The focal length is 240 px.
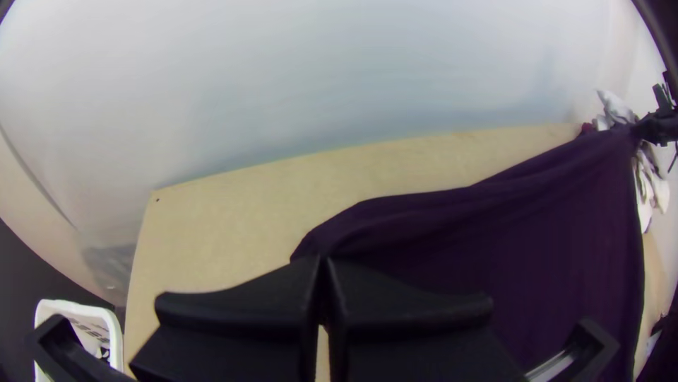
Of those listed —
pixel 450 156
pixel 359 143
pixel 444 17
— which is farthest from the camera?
pixel 359 143

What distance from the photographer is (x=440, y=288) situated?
23.7 centimetres

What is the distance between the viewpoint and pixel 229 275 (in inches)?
10.91

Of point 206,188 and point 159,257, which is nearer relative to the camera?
point 159,257

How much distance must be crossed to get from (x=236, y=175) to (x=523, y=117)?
2.157 feet

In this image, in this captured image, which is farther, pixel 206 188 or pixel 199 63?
pixel 206 188

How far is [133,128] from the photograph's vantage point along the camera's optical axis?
0.30 m

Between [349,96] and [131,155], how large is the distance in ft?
1.29

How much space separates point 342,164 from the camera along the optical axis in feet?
1.22

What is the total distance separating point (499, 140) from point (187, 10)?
54.8 centimetres

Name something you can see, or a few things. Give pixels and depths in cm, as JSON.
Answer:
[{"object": "dark shirt", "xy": [508, 233], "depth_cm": 26.1}]

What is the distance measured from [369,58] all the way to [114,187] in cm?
53.7

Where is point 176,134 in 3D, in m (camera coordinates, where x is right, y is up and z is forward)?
(-0.234, 0.098, 0.335)

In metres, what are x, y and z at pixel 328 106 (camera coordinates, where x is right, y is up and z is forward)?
(0.011, 0.136, 0.355)

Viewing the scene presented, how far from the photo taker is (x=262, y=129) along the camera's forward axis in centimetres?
36.4

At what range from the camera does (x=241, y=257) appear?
0.29 m

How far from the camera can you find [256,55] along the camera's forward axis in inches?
10.85

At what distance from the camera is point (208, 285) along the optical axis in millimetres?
270
